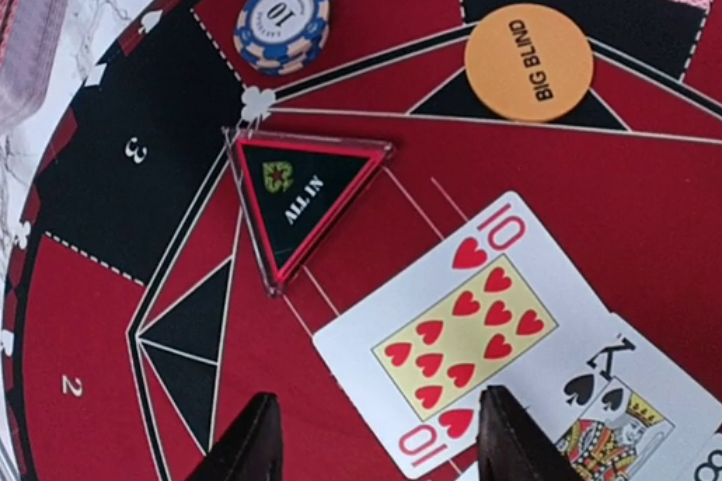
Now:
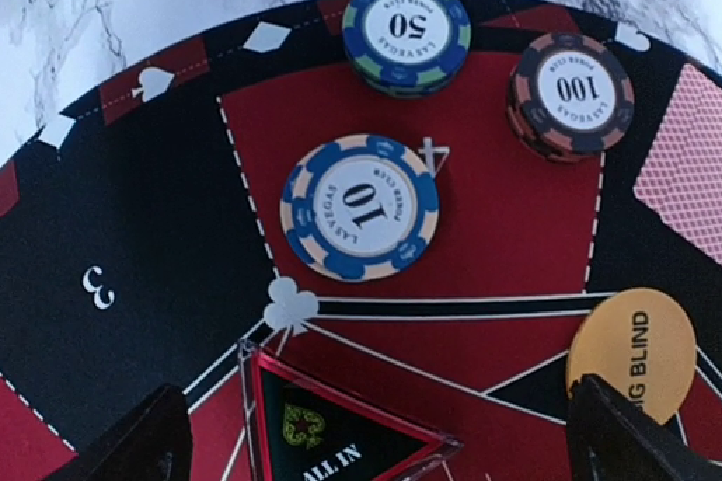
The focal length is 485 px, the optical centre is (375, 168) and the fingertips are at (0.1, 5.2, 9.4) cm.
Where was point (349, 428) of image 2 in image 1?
[309, 165]
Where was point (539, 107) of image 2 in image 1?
out of view
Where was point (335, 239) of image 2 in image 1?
[267, 38]
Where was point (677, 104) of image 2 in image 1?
out of view
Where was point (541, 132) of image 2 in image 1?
out of view
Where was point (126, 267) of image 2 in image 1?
[152, 127]
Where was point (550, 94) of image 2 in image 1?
out of view
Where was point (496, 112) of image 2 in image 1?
out of view
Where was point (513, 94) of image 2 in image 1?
out of view
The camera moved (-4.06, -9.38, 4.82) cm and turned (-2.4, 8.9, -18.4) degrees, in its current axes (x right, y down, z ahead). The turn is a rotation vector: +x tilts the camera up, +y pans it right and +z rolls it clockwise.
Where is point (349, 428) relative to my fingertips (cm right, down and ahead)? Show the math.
In image 1: (309, 165)
Lens distortion: too large to triangulate
Estimated depth ≈ 12.4 cm
Right of the camera ≈ -0.8 cm
Down from the camera ≈ 7.4 cm
From the fingertips = (right, down, depth) - fingertips = (-0.8, 7.4, 12.4) - (0.1, 5.2, 9.4) = (-0.9, 2.2, 3.0) cm
Would the fingertips close on that exact spot? no
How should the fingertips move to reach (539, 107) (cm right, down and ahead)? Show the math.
In image 1: out of view, so can't triangulate
Estimated depth ≈ 13.5 cm
Right of the camera ≈ 4.8 cm
Down from the camera ≈ -1.8 cm
From the fingertips = (right, down, depth) - fingertips = (4.8, -1.8, 13.5) - (0.1, 5.2, 9.4) = (4.7, -7.0, 4.1) cm
Would the fingertips close on that exact spot? no
